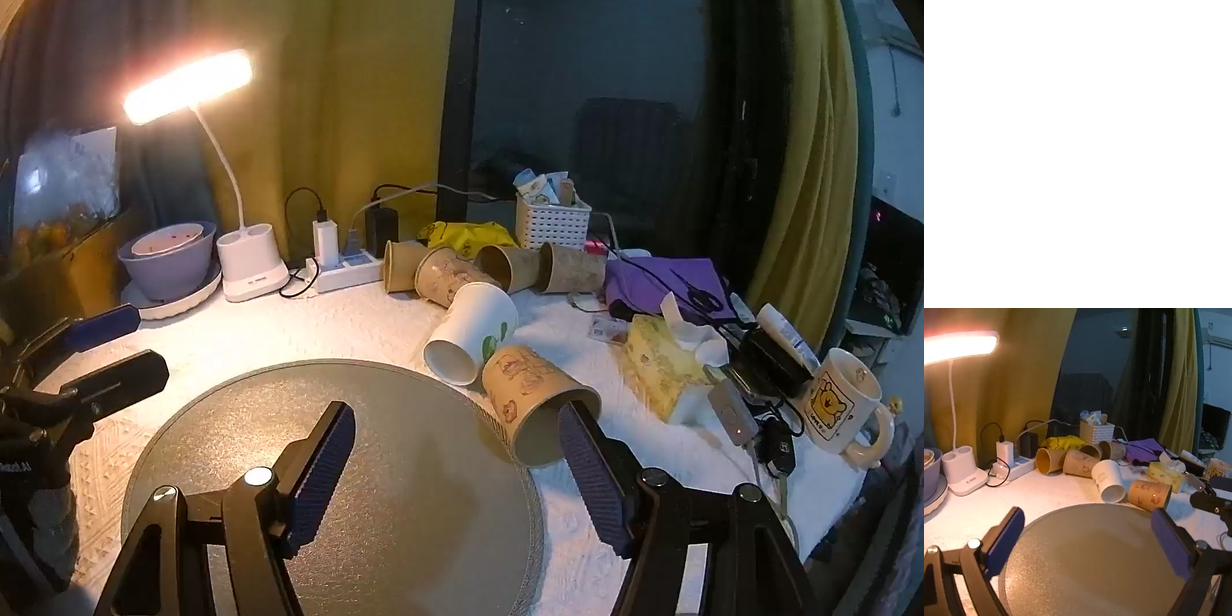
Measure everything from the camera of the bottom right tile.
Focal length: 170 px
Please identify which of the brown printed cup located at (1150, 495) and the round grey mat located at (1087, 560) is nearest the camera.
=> round grey mat
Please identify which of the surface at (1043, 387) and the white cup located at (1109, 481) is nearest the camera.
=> white cup located at (1109, 481)
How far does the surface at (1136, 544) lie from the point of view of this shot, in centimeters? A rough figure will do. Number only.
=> 24
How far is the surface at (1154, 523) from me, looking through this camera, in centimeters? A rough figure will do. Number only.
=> 10
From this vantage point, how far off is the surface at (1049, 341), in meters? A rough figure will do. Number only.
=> 0.37
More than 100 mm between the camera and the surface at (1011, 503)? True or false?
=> True
